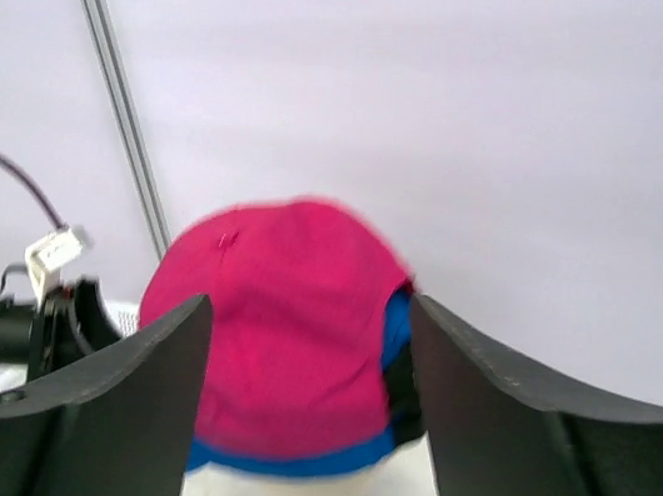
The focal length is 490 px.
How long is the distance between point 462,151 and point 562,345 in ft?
0.90

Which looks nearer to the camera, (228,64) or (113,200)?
(228,64)

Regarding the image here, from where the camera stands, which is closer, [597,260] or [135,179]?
[597,260]

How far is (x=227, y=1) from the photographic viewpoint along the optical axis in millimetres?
659

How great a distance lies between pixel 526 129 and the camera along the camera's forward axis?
52.1cm

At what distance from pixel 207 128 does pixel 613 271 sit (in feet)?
2.02

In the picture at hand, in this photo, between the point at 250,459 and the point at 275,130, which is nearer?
the point at 250,459

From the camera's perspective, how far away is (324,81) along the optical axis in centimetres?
63.1

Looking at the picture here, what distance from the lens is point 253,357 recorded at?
267mm

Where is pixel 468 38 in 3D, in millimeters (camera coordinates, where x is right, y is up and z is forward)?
(141, 218, 510)

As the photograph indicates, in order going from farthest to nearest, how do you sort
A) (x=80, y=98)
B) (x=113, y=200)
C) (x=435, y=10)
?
(x=113, y=200) → (x=80, y=98) → (x=435, y=10)

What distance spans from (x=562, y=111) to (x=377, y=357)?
14.22 inches

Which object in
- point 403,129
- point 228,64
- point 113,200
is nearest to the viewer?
point 403,129

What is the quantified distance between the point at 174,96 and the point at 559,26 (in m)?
0.59

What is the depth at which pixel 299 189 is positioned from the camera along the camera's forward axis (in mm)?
743

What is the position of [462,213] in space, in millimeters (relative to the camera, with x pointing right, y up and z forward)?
(160, 43, 606)

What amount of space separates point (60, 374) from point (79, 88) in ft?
2.96

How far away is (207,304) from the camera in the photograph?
0.15 metres

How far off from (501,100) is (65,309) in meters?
0.47

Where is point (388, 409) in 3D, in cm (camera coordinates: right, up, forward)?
(3.2, -9.3, 28.0)

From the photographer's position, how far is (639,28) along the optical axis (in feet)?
1.41

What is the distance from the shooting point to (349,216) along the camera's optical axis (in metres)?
0.31

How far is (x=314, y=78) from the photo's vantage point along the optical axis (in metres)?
0.64
